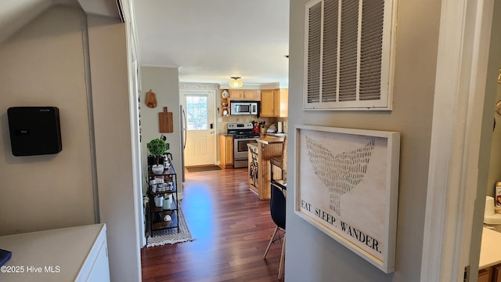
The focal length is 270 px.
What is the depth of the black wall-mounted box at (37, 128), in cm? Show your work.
Opposite edges: (9, 131), (61, 131)
Actual size ≈ 22.3 cm
Size in pixels = 61 - 9 = 52 px
Depth = focal length × actual size / size in pixels = 270 × 22.3 / 52 = 115.8 cm
